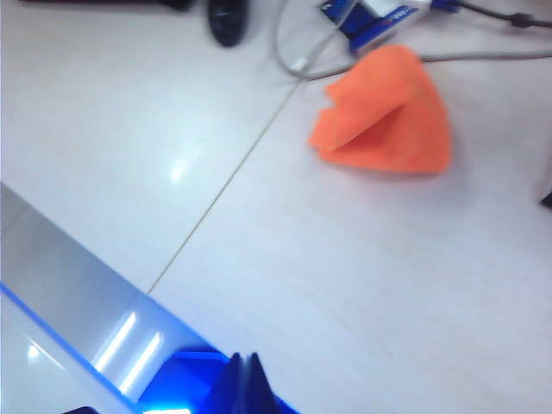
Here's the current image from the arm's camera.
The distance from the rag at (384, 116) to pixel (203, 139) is 10.1 inches.
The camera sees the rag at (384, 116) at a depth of 15.3 inches.
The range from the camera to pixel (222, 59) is 22.7 inches.
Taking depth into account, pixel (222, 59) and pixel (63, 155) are 10.7 inches apart.
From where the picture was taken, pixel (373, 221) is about 17.8 inches away.
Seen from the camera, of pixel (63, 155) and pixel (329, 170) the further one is pixel (63, 155).
